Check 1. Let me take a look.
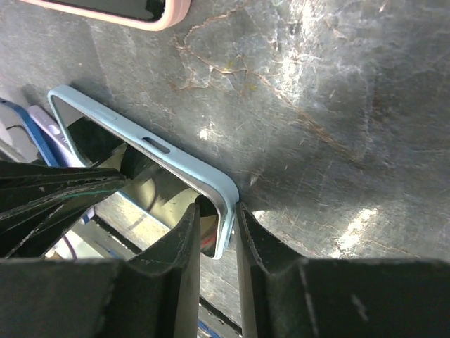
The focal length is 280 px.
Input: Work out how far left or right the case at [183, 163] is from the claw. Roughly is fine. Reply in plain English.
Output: The lateral move that lines the hand up with the case at [183, 163] is 2 centimeters to the left.
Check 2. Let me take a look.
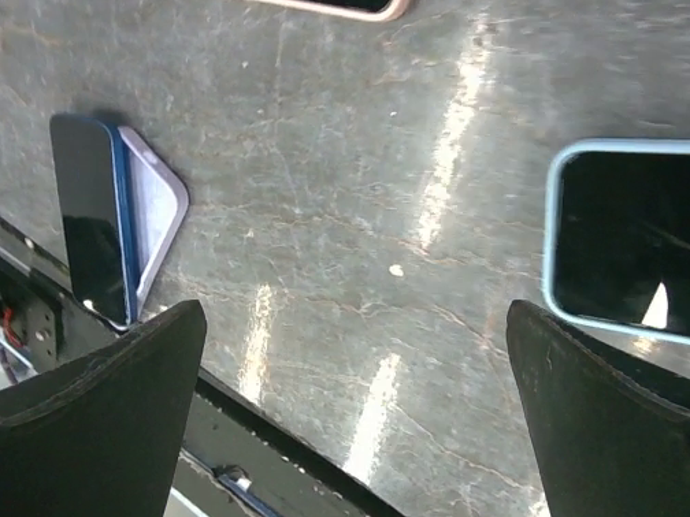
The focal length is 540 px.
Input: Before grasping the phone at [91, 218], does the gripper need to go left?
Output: yes
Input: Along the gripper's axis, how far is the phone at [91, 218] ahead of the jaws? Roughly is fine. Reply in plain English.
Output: Along the tool axis, the phone at [91, 218] sits beyond the tool tip by 17 centimeters.
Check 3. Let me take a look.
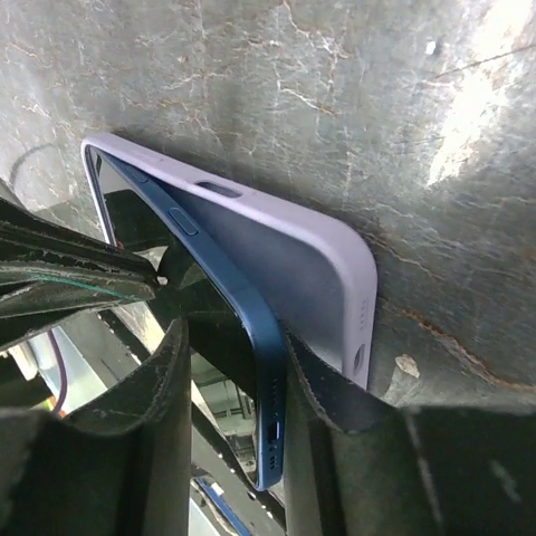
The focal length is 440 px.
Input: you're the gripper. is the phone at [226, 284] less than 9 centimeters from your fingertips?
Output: yes
